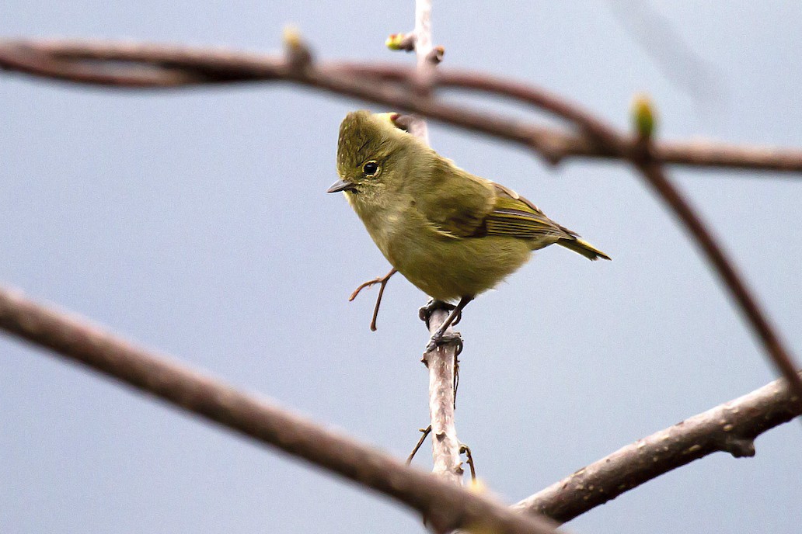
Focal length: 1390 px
Q1. I'm wondering how far the surface at (24, 326) is from the small yellow-green bird at (437, 213). (Unit: cm)
A1. ~22.3 centimeters

Q2. The small yellow-green bird closer than 30 centimeters to the lens? (Y/N)
A2. N

Q3. Tell which is farther away: the surface at (565, 150) or the surface at (686, 437).
A3. the surface at (686, 437)

Q4. How far does the surface at (24, 326) lie from the point of view of this shot? (Unit: cm)
A4. ~19.1 centimeters

Q5. How far is the surface at (565, 150) away from the surface at (686, 437)? (Unit: cm)
A5. ~10.9 centimeters

Q6. Would you say the surface at (183, 379) lies more than 9 centimeters from where the camera is? (Y/N)
A6. Y

